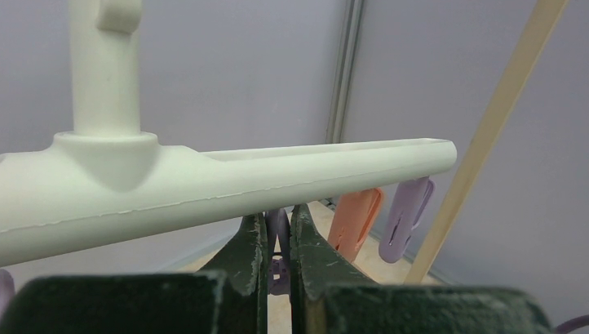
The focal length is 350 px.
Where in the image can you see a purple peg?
[284, 242]

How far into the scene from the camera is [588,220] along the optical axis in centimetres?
55.4

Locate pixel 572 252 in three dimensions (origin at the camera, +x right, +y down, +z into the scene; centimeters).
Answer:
(45.2, 14.0, 58.4)

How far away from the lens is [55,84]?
434 mm

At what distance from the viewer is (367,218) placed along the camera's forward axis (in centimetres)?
17.9

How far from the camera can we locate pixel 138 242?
2.041ft

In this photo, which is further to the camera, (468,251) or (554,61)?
(468,251)

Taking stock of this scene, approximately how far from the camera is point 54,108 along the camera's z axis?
444mm

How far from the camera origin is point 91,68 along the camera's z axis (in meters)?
0.075

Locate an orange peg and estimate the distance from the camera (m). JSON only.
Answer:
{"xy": [355, 219], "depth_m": 0.176}

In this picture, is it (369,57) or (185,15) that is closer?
(185,15)

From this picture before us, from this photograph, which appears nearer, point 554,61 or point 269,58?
point 554,61

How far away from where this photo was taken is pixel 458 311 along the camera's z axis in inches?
1.29

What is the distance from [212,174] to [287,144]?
68.5cm

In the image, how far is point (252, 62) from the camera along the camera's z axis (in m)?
0.623

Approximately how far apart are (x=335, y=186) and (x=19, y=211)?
0.093 meters

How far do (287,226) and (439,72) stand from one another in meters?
0.612

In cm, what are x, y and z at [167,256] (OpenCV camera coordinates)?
(-24.7, 17.3, 67.7)

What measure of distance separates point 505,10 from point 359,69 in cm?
28.5

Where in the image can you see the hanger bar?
[192, 182]
